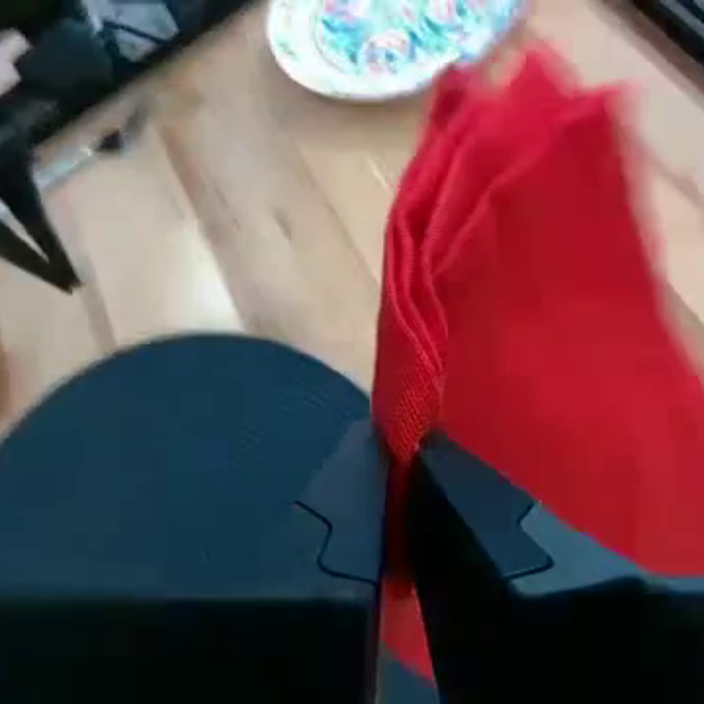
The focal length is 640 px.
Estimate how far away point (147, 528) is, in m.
0.399
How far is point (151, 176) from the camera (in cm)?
51.3
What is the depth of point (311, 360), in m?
0.405
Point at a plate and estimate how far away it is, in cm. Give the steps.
Pixel: (364, 49)
Endpoints: (272, 50), (485, 50)
Apparent size = 485 - 272 = 213 px
Physical size ≈ 16.5 cm
Depth = focal length * physical size / apparent size = 640 * 16.5 / 213 = 49.6 cm
